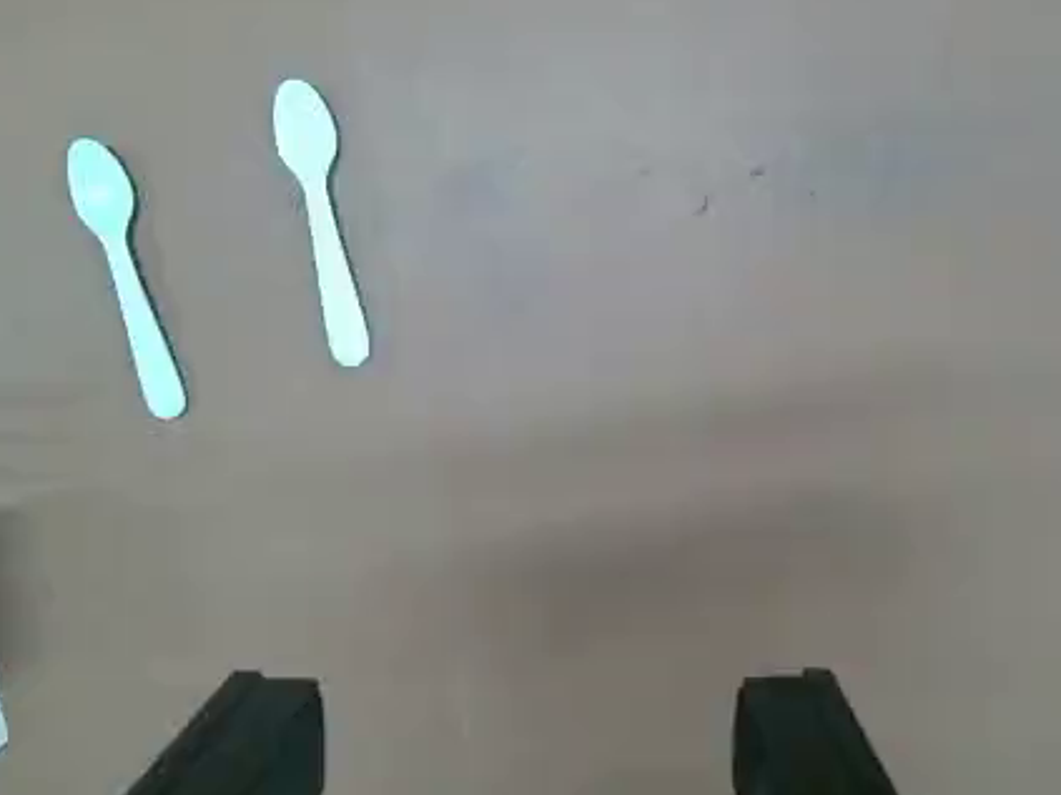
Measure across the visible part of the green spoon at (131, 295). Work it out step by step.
True span: about 16.1 cm
Edge pixels: (87, 138), (167, 418)
Apparent span = sqrt((167 - 87)^2 + (418 - 138)^2) = 291 px
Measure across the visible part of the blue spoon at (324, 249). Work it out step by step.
True span: about 15.7 cm
Edge pixels: (298, 81), (342, 364)
Apparent span = sqrt((342 - 298)^2 + (364 - 81)^2) = 286 px
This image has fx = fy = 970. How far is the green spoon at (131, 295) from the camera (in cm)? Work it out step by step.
Distance = focal length * true span / apparent span = 970 * 16.1 / 291 = 53.7 cm
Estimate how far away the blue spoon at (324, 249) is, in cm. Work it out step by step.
Distance = focal length * true span / apparent span = 970 * 15.7 / 286 = 53.2 cm
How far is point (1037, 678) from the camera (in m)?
0.568
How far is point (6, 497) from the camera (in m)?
0.562
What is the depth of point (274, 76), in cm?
53.0
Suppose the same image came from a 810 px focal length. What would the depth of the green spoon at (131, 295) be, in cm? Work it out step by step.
Distance = focal length * true span / apparent span = 810 * 16.1 / 291 = 44.8 cm
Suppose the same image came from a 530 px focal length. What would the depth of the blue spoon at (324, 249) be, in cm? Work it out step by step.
Distance = focal length * true span / apparent span = 530 * 15.7 / 286 = 29.1 cm
